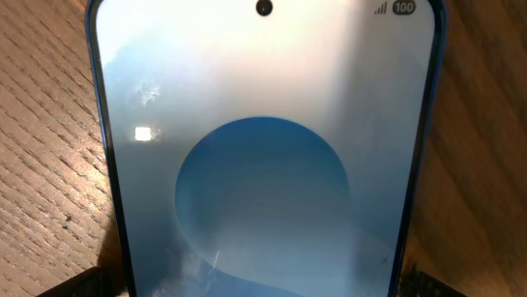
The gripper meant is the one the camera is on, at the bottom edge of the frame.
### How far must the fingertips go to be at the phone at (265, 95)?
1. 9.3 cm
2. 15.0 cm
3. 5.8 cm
3.

